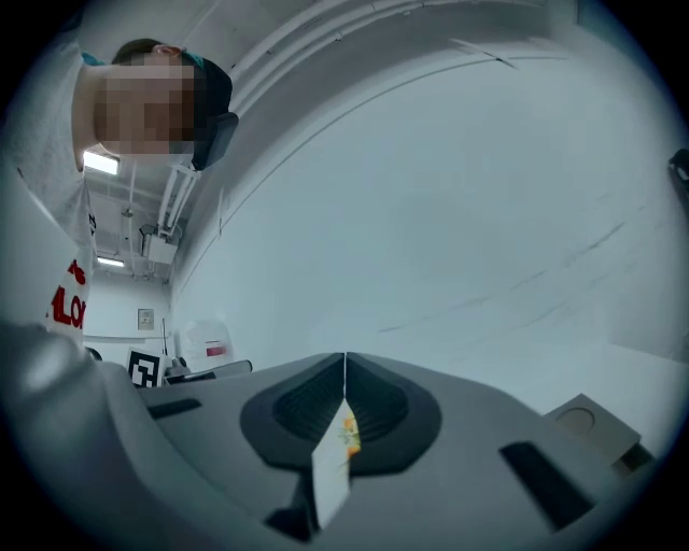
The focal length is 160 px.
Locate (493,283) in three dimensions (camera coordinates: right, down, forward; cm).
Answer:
(36.3, 2.6, 31.6)

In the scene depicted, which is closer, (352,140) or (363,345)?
(363,345)

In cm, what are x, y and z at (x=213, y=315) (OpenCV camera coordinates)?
(-109.3, 35.9, 112.0)

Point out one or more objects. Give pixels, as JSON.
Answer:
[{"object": "tan box", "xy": [587, 426]}]

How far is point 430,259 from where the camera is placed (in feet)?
1.33

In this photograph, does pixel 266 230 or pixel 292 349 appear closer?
pixel 292 349

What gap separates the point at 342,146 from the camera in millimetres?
636

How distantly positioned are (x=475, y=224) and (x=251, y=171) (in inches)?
64.01

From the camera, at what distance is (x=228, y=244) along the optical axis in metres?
1.09

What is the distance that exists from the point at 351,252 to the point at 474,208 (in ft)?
1.28

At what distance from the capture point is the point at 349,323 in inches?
19.74

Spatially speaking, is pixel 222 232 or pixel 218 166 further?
pixel 218 166

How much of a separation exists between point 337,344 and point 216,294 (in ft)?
3.87

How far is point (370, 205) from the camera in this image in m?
0.52

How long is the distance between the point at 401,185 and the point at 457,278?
33.2 cm

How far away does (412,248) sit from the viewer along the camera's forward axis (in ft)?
1.43

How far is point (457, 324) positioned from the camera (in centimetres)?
34.9

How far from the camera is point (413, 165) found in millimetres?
460
